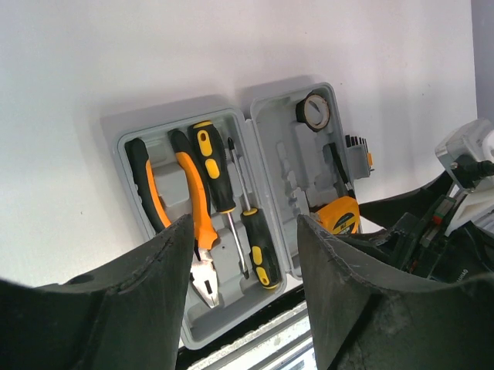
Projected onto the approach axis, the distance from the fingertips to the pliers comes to 3.0 cm.
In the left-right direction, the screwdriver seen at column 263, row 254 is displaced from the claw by 1.7 cm to the right.
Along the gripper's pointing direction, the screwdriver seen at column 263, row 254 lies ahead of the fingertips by 5.6 cm.
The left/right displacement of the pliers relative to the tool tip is 3.9 cm to the left.
